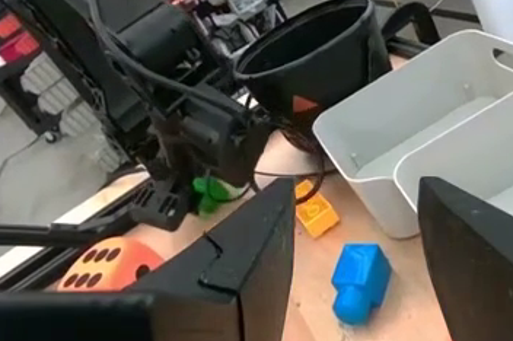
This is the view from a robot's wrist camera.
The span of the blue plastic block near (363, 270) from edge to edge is 0.042 m.
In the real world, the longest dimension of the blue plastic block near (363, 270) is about 0.062 m.
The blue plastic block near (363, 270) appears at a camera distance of 0.360 m.
